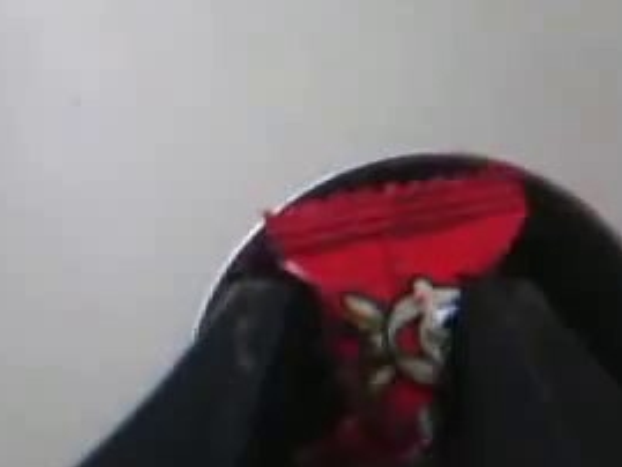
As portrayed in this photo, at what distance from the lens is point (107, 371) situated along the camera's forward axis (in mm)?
253

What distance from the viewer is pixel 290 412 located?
0.391ft

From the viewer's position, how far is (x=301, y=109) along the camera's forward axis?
0.861 feet

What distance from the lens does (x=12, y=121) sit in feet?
0.918

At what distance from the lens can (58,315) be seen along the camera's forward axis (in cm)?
26.0

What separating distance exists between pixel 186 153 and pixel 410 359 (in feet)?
0.516

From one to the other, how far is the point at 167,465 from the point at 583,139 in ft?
0.584

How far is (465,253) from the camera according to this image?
11.9 cm

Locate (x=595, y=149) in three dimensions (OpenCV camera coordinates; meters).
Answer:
(0.061, -0.018, 0.243)

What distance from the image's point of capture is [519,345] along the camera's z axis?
102 mm

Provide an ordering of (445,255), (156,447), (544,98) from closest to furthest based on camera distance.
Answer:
(156,447), (445,255), (544,98)

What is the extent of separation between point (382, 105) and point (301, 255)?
0.142 meters

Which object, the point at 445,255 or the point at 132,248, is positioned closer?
the point at 445,255

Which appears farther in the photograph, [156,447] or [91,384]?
[91,384]

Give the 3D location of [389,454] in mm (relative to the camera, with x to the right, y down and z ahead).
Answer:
(8, 22, 118)

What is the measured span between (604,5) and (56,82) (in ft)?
0.435

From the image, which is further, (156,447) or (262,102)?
(262,102)

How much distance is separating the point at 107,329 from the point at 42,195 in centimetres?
3.8

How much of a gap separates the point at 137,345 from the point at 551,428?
173 mm

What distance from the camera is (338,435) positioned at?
11.9 centimetres

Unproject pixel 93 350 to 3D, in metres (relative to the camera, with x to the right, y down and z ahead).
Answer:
(-0.046, 0.024, 0.255)

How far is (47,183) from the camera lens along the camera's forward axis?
27.2 cm

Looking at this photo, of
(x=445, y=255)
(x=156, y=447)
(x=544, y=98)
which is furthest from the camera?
(x=544, y=98)
